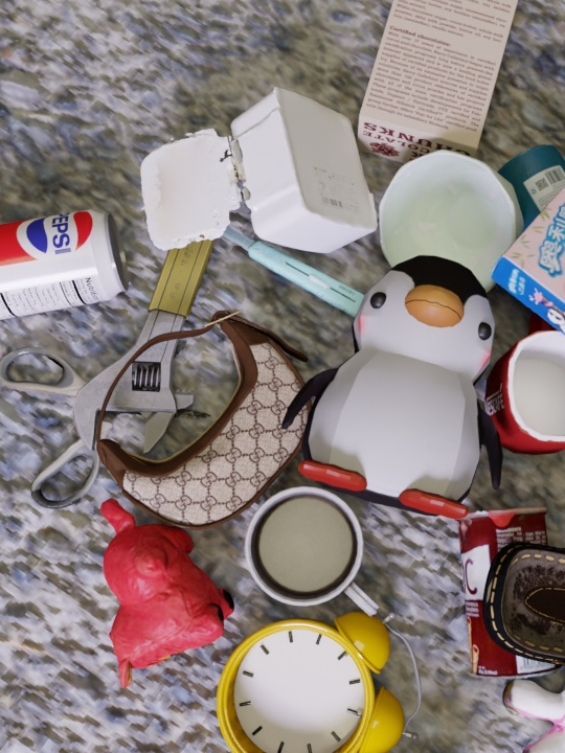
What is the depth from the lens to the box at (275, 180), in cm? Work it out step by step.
Edge pixels: (139, 172), (364, 174)
Actual size across the line of sight ≈ 17.3 cm
Size in pixels = √((364 − 139)² + (174 − 172)²) = 225 px
Focal length ≈ 960 px
Distance = focal length × actual size / size in pixels = 960 × 17.3 / 225 = 73.8 cm
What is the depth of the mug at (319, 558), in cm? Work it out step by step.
Edge pixels: (243, 551), (363, 551)
Actual size across the line of sight ≈ 8.9 cm
Size in pixels = 363 − 243 = 120 px
Distance = focal length × actual size / size in pixels = 960 × 8.9 / 120 = 71.2 cm
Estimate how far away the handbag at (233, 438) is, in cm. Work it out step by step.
Edge pixels: (215, 313), (215, 525)
Actual size across the line of sight ≈ 15.9 cm
Size in pixels = 525 − 313 = 212 px
Distance = focal length × actual size / size in pixels = 960 × 15.9 / 212 = 72.0 cm
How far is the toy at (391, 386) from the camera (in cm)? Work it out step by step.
Edge pixels: (426, 255), (426, 515)
Actual size across the line of sight ≈ 19.1 cm
Size in pixels = 515 − 255 = 260 px
Distance = focal length × actual size / size in pixels = 960 × 19.1 / 260 = 70.5 cm
